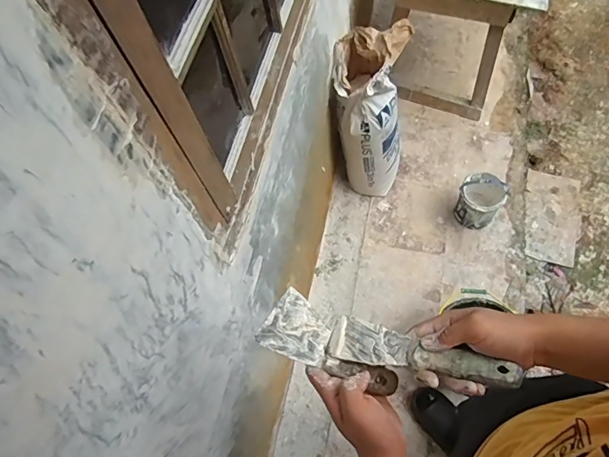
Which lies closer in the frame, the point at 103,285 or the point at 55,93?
the point at 55,93

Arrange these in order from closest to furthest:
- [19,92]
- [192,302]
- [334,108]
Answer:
[19,92] → [192,302] → [334,108]

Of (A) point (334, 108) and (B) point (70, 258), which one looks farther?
(A) point (334, 108)

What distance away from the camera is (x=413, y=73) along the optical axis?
76.19 inches

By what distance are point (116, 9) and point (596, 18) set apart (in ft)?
8.59

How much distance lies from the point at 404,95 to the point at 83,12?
1.64m

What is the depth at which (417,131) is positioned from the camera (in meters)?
1.82

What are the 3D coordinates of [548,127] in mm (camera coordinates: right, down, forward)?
(1121, -463, 1924)

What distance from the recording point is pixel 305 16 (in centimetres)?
103.4

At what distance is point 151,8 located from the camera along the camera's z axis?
48.8 cm

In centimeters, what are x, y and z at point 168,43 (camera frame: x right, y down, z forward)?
(-15.3, -21.3, 53.6)

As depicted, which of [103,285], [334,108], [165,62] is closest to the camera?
[103,285]

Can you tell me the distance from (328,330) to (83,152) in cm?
28.5

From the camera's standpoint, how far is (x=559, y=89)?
203.4 centimetres

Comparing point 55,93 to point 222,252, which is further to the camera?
point 222,252

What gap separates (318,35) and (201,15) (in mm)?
624

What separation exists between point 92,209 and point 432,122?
1.63 metres

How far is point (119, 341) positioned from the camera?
499 mm

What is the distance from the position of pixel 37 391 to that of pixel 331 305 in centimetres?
117.2

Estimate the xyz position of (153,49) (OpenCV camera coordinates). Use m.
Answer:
(-0.158, -0.190, 0.497)

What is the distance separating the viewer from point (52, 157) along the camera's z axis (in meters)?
0.38

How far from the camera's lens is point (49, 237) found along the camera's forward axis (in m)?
0.38

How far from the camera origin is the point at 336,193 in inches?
67.33
